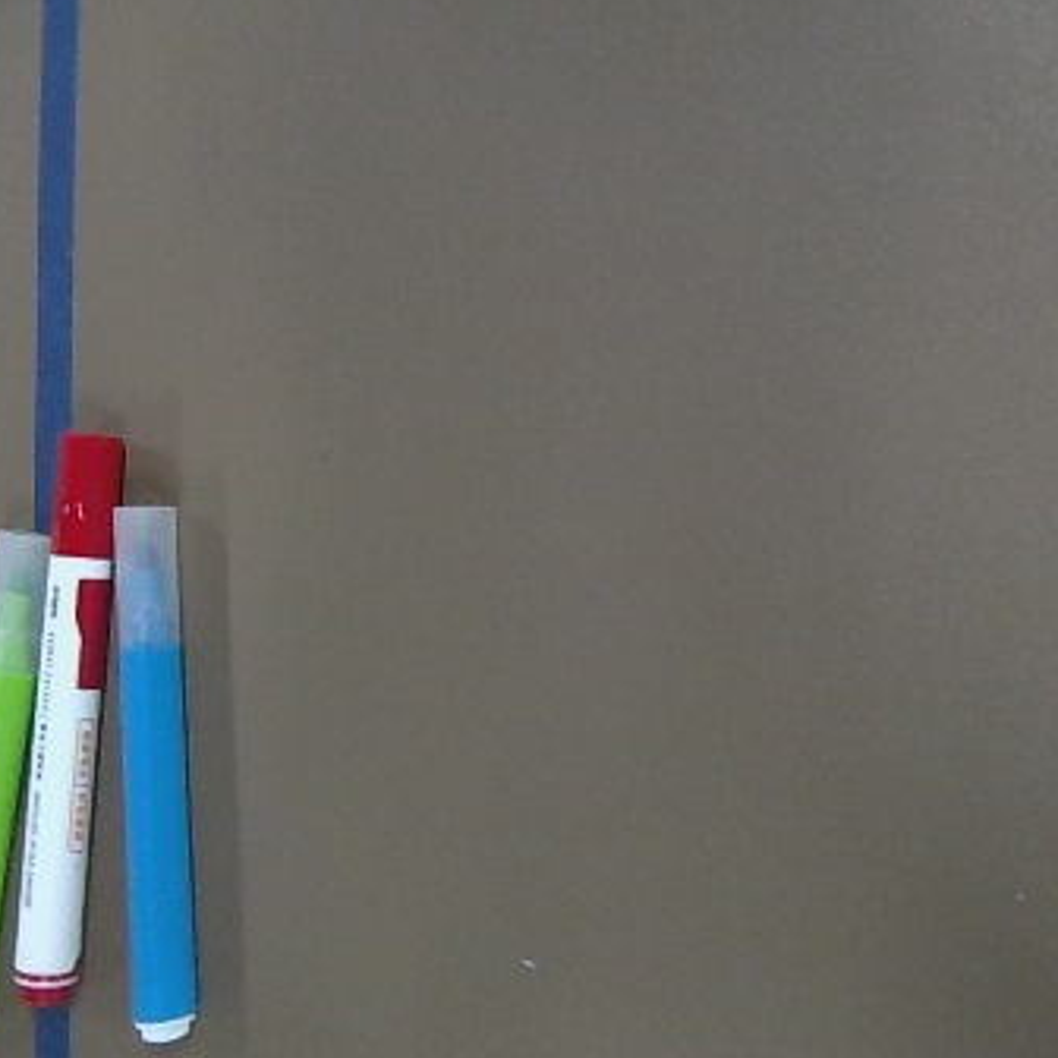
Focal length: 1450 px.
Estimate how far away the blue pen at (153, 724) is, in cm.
35.7
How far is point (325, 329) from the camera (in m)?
0.360
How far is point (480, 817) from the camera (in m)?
0.353
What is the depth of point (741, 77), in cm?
33.9
